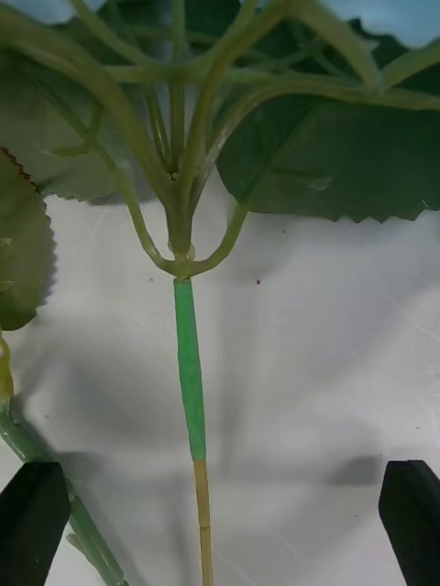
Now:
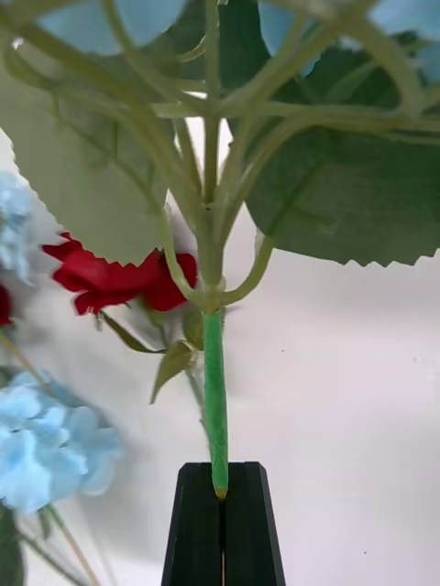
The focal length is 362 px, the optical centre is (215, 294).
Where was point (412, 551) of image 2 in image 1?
out of view
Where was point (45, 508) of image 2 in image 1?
out of view
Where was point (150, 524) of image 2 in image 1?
out of view
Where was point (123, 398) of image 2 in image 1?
out of view
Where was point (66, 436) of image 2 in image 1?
out of view
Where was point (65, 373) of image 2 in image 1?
out of view
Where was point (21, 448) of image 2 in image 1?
out of view
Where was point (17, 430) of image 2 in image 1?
out of view
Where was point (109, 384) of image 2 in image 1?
out of view
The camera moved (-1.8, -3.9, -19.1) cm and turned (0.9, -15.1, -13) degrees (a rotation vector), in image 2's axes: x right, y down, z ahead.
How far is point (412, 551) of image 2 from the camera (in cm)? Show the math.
Same point in image 1: out of view, so can't triangulate
Depth by eye ≈ 27.9 cm
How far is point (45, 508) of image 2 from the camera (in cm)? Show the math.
Same point in image 1: out of view, so can't triangulate
Depth by eye ≈ 39.7 cm
